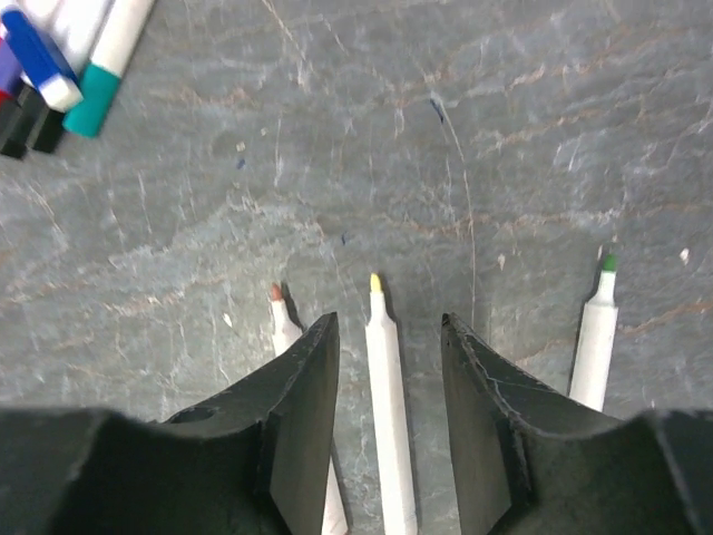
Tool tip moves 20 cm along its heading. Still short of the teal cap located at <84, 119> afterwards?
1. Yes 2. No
2.
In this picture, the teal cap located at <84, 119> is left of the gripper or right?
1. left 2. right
1.
